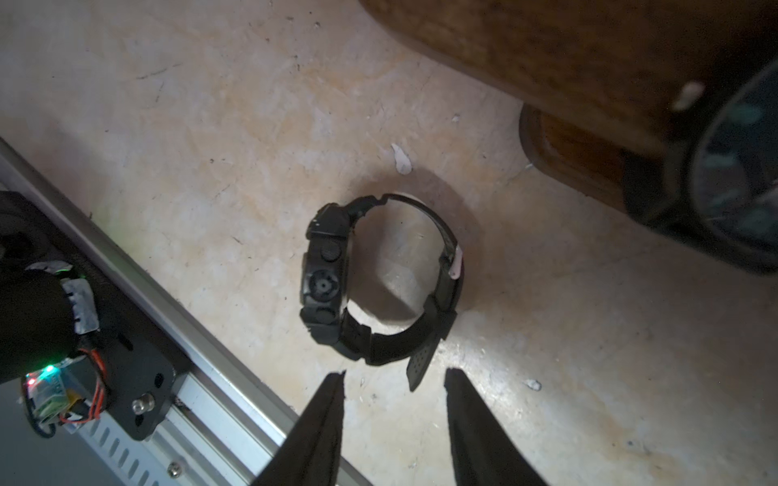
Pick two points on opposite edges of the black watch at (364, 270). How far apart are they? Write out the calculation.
Real span ~ 7.0 cm
Opposite edges: (309, 242), (455, 317)
Span in the image = sqrt((455 - 309)**2 + (317 - 242)**2) = 164 px
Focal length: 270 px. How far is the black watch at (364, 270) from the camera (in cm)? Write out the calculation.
Distance from the camera = focal length * real span / span in the image = 270 * 7.0 / 164 = 11.5 cm
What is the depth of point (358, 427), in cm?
16.2
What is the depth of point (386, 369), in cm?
15.5
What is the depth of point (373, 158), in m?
0.148
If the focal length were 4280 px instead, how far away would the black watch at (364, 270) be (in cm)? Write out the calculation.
Distance from the camera = focal length * real span / span in the image = 4280 * 7.0 / 164 = 182.7 cm
